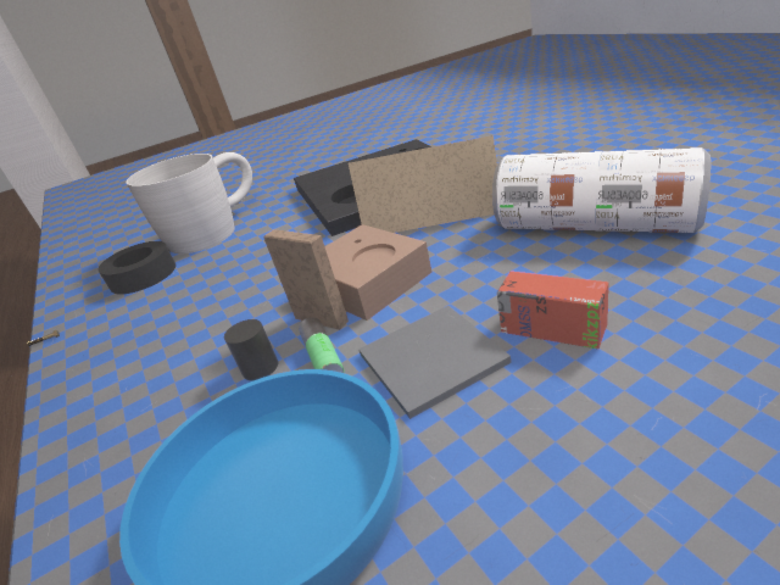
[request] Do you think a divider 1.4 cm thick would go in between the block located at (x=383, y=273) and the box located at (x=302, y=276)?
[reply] Nope
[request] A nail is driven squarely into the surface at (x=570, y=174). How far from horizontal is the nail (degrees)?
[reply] Approx. 49°
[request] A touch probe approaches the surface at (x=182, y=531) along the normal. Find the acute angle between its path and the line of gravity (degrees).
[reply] Approx. 0°
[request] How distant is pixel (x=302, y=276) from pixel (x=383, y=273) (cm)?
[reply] Approx. 4.9 cm
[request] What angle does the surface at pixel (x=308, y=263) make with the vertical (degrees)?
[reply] Approx. 0°
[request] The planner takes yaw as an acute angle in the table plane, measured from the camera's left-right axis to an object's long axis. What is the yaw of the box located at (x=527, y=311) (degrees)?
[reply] Approx. 31°
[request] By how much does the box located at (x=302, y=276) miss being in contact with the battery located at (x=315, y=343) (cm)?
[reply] Approx. 0.4 cm
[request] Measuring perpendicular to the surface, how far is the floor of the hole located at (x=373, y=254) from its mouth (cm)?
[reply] Approx. 0.3 cm
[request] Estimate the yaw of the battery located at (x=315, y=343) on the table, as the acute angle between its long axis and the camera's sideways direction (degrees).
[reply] Approx. 69°
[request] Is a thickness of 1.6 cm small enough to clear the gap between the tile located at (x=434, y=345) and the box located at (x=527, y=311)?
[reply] Nope
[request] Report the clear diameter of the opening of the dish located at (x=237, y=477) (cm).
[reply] Approx. 10.5 cm
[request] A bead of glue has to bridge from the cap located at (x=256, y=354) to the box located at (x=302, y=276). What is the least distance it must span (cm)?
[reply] Approx. 3.4 cm
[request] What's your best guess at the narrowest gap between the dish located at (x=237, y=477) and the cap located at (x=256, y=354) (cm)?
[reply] Approx. 3.0 cm
